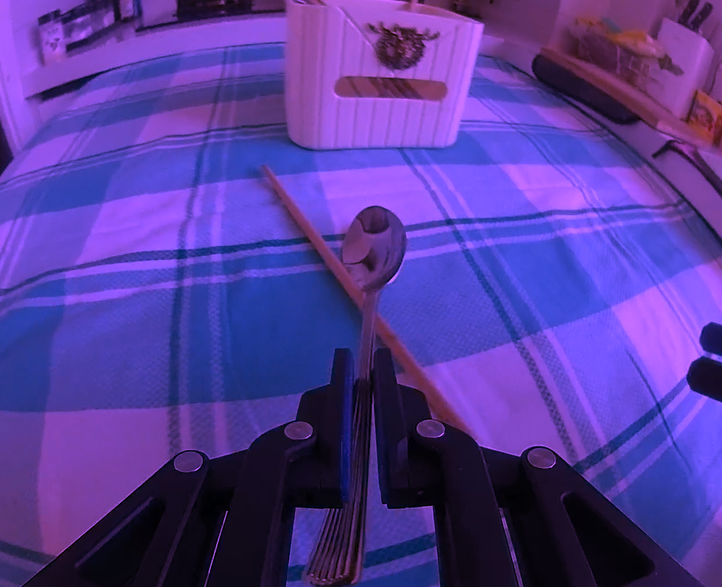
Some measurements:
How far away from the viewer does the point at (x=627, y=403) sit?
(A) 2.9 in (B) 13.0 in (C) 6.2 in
C

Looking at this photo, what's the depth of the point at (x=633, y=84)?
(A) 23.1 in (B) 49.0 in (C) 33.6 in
A

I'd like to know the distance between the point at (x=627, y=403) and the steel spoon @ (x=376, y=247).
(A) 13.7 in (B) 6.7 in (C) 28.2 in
B

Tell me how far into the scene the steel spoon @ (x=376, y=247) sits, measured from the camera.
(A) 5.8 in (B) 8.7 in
A

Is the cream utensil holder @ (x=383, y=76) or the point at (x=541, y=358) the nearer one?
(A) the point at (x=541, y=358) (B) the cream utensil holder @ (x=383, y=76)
A

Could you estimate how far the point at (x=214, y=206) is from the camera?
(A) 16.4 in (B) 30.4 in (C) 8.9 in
C

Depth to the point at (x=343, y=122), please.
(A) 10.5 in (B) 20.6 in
A

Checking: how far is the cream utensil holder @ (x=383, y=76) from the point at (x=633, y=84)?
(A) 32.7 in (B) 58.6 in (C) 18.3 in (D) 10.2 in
A

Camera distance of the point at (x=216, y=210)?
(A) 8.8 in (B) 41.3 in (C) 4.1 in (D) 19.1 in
A

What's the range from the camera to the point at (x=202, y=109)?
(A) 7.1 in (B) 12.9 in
B

